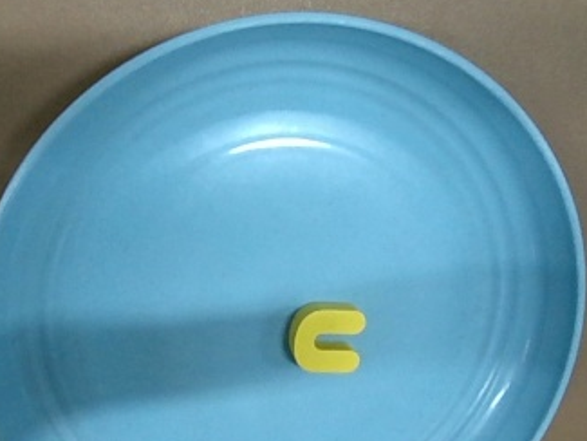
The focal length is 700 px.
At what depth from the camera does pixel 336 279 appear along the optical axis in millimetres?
240

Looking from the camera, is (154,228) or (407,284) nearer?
(154,228)

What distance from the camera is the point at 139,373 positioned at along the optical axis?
0.230 meters

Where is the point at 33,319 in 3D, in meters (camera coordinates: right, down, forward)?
(-0.080, 0.030, 0.212)

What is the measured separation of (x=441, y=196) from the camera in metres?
0.239

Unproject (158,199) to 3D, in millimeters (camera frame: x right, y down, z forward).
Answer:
(-43, -7, 218)

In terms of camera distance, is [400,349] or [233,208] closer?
[233,208]

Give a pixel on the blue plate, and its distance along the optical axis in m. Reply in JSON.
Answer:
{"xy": [127, 226], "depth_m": 0.218}

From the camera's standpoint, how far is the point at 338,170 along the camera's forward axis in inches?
9.07

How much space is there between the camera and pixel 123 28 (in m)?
0.208

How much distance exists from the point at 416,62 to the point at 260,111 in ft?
0.162

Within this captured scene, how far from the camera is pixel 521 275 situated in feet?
0.811

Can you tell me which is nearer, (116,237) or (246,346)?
(116,237)

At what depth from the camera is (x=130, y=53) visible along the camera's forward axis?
211mm

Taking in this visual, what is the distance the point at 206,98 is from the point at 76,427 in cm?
11.5

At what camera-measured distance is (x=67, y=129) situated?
0.188 metres

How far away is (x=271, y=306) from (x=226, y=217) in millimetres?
35

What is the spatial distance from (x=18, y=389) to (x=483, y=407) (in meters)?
0.160
